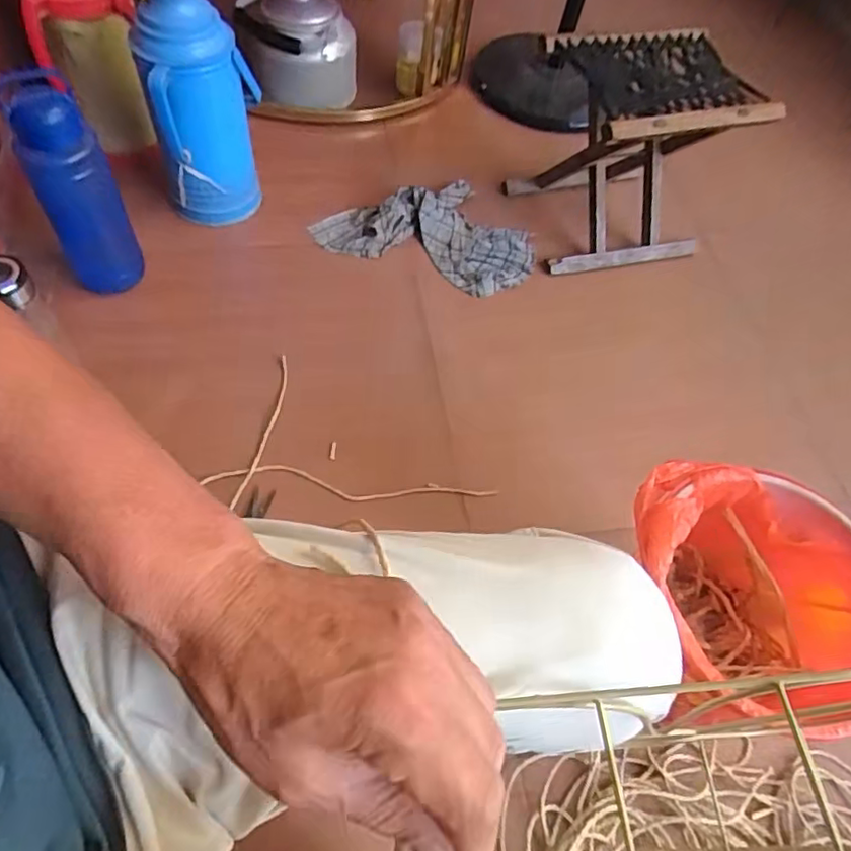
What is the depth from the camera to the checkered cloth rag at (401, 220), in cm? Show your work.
Edges: (330, 215), (528, 277)
Real size across the view ≈ 37.8 cm
Size in the image = sqrt((528 - 330)^2 + (277 - 215)^2) = 207 px
Focal length ≈ 610 px
Depth = focal length * real size / size in the image = 610 * 37.8 / 207 = 111.4 cm
